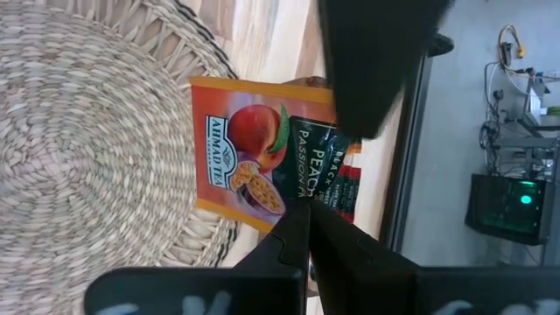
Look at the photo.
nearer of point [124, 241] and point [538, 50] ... Point [124, 241]
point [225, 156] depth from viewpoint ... 11.6 centimeters
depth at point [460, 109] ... 231.8 centimeters
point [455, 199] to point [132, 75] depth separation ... 209.5 centimeters
